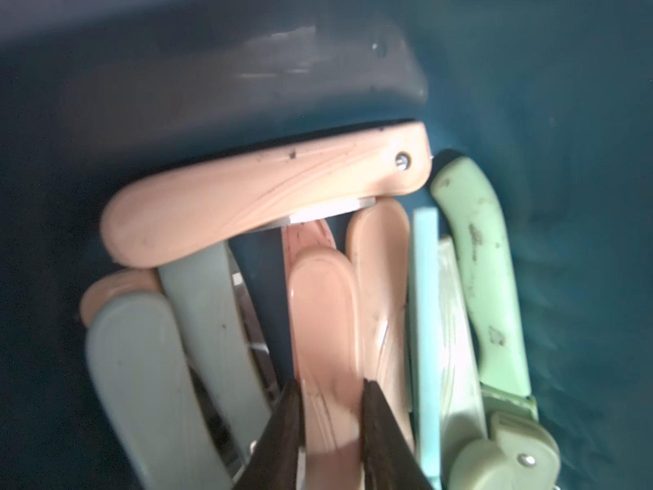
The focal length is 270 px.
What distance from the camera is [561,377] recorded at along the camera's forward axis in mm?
99

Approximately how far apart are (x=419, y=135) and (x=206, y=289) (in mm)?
79

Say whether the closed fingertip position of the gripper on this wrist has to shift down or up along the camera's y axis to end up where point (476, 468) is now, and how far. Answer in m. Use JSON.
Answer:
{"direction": "down", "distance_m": 0.024}

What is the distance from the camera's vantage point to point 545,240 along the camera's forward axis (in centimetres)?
8.8

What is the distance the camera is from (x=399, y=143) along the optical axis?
8.4 centimetres

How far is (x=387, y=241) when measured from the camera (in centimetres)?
9.1

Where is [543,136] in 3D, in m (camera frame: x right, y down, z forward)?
(0.059, -0.028, 0.074)

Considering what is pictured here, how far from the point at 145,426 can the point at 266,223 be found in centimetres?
6.3

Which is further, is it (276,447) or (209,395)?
(209,395)

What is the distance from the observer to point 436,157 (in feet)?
0.314

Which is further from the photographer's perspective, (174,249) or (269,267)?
(269,267)

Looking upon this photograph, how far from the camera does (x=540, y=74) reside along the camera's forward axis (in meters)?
0.066

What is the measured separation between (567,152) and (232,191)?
90 mm

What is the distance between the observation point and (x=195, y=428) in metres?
0.083

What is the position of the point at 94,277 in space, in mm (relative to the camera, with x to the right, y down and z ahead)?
(-70, 9, 83)

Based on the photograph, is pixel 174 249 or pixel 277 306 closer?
pixel 174 249

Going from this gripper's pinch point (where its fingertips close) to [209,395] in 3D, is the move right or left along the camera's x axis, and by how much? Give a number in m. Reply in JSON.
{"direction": "left", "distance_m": 0.038}

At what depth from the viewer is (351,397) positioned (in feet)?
0.291

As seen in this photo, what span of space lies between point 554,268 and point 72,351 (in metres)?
0.150

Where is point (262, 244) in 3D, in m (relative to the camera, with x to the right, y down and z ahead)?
(-0.023, 0.000, 0.096)

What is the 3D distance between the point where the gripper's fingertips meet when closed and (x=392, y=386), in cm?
2.4

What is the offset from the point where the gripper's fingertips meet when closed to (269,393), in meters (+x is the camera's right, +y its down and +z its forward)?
(-0.021, 0.000, 0.002)

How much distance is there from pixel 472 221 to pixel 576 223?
27mm

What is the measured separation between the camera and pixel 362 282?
0.093 m
